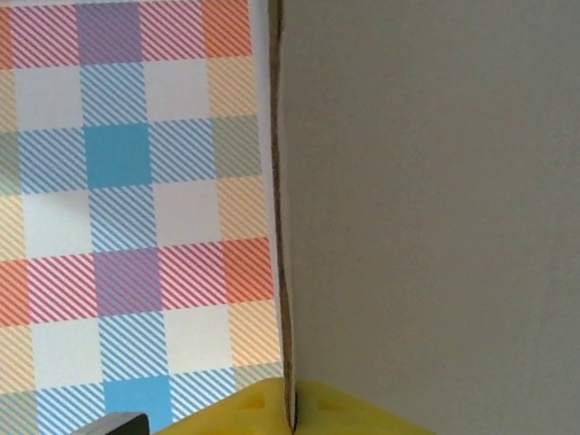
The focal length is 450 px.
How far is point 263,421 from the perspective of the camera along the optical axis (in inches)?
2.85

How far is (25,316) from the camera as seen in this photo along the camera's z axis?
1.928 feet

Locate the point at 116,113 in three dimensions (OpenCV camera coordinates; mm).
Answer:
(-240, -145, 626)

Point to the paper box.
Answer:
(462, 187)

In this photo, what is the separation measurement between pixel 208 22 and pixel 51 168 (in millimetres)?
300

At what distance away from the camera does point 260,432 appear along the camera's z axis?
70 mm

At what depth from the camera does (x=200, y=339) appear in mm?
608

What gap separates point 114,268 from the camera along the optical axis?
0.606 meters

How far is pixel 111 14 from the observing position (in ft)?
2.092

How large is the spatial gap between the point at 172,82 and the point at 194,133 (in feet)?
0.261

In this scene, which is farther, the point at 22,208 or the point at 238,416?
the point at 22,208

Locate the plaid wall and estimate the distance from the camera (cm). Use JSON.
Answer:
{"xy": [94, 187], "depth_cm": 61.3}

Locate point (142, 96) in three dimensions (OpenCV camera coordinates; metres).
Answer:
(-0.205, -0.168, 0.632)

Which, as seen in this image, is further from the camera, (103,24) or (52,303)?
(103,24)

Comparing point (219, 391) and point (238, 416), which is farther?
point (219, 391)

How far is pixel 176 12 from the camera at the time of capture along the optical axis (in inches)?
25.51

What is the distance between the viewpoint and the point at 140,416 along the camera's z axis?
251 mm

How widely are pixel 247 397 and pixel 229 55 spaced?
63.3 cm

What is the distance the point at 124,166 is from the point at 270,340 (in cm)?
31.2
